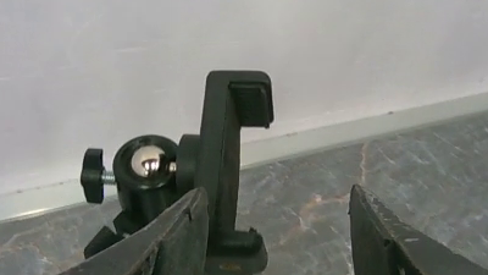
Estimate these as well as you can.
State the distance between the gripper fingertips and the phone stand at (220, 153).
The gap between the jaw tips and the phone stand at (220, 153) is about 3.2 cm.
